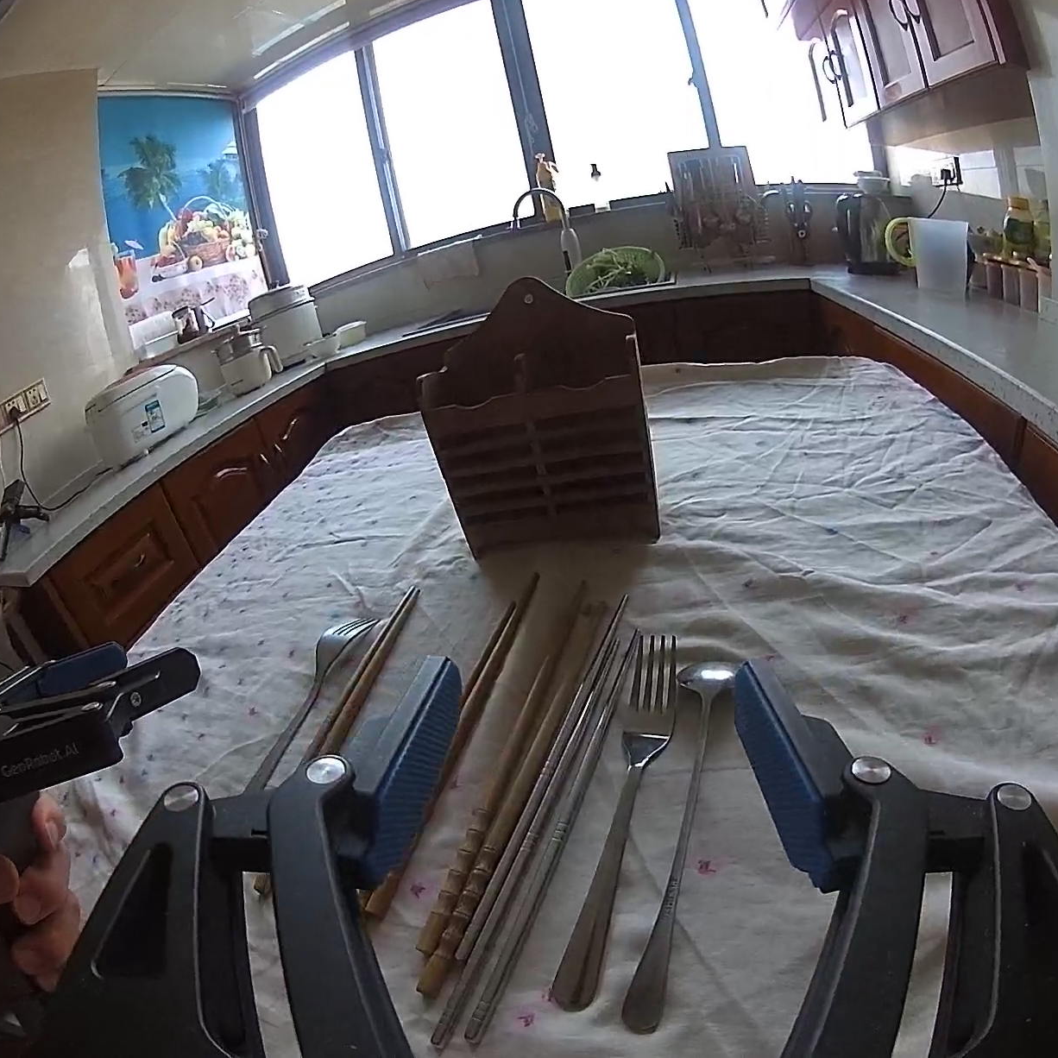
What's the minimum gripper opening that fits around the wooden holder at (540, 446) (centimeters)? For the wooden holder at (540, 446), the width is 14.5 centimeters.
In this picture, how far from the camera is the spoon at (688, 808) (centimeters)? The spoon at (688, 808) appears at a camera distance of 19.1 centimeters.
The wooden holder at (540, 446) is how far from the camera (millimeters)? The camera is separated from the wooden holder at (540, 446) by 344 millimeters.
